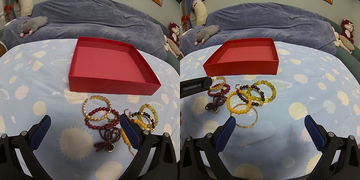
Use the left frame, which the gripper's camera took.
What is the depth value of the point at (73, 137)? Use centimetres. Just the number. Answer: 13.4
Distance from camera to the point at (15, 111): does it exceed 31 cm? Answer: nope
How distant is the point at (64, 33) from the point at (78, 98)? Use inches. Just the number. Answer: 30.8
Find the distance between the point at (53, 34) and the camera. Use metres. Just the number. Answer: 0.667
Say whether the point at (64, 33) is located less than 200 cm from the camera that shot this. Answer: yep
